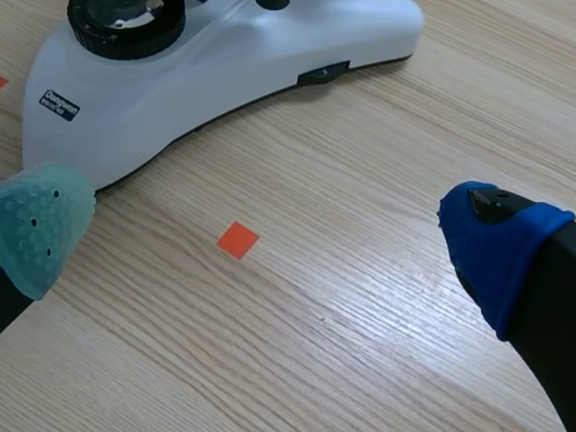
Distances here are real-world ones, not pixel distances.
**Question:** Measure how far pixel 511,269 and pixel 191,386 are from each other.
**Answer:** 20.8 centimeters.

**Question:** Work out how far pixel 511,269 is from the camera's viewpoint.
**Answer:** 9.4 centimeters.

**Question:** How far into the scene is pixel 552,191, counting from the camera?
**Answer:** 33.6 centimeters.

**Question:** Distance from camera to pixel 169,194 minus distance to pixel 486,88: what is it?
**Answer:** -6.4 centimeters.

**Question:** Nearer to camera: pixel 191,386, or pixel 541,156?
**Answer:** Pixel 191,386.

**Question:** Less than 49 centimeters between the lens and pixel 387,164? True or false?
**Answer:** True.

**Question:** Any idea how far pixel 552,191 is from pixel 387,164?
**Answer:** 11.9 centimeters.

